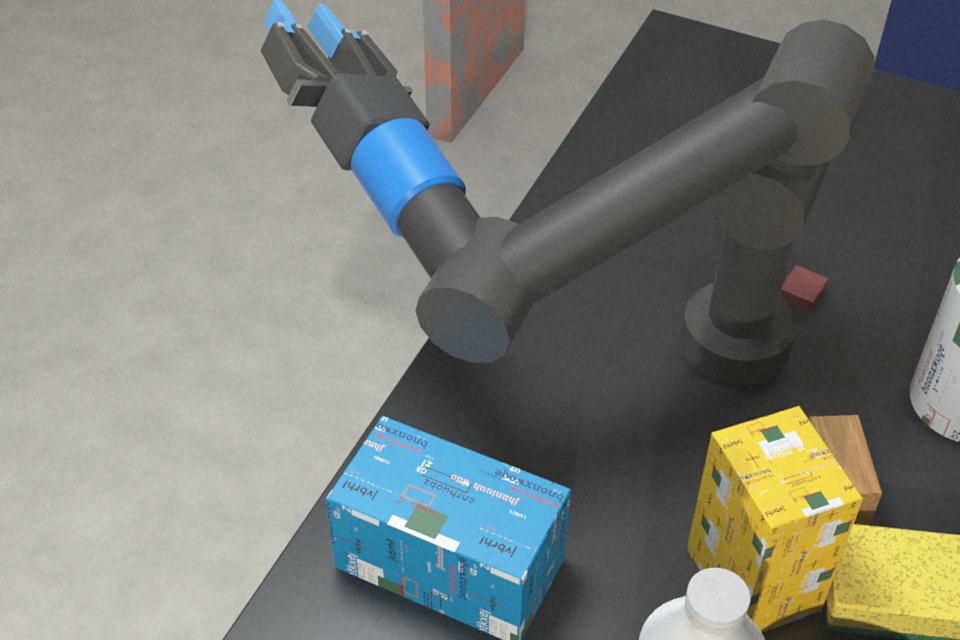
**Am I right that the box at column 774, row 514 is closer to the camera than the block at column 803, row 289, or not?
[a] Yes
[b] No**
a

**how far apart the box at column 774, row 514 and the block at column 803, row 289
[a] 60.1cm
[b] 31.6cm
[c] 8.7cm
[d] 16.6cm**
b

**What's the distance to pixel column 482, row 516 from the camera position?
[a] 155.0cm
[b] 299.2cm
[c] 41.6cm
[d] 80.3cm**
d

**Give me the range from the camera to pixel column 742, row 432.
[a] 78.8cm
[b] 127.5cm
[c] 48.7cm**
a

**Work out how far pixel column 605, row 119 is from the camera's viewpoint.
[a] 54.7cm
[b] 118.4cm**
b

